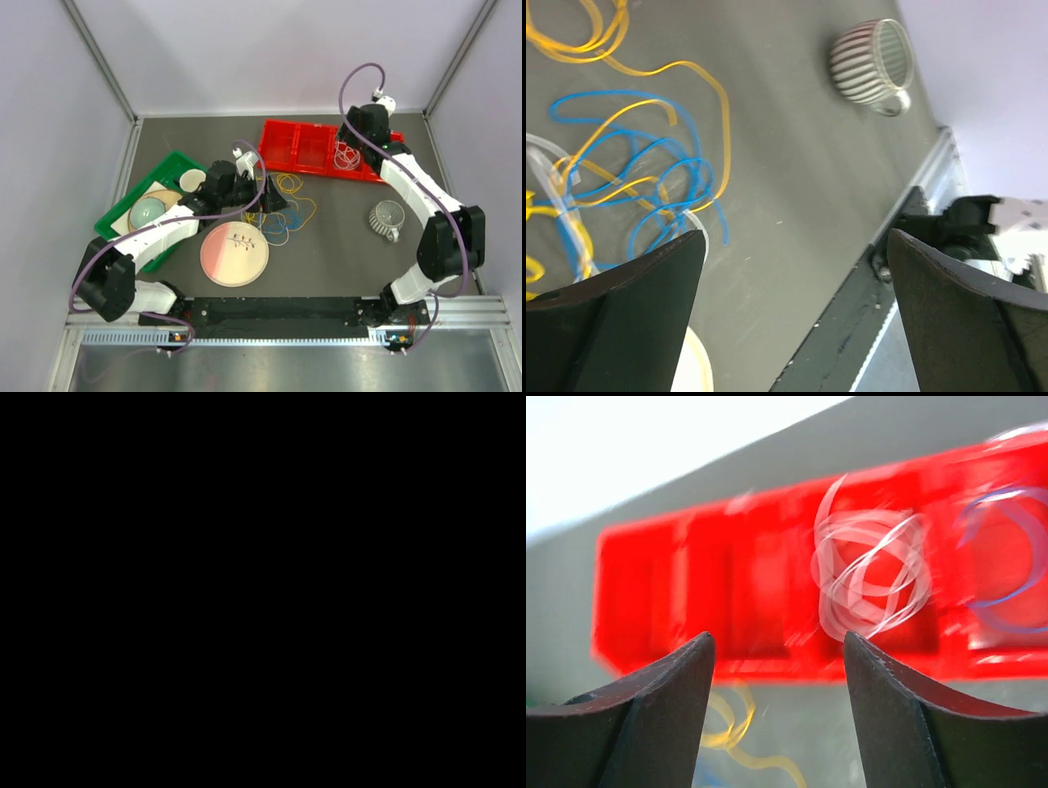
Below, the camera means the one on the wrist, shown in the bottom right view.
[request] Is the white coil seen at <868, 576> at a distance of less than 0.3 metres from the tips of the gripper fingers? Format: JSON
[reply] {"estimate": true}
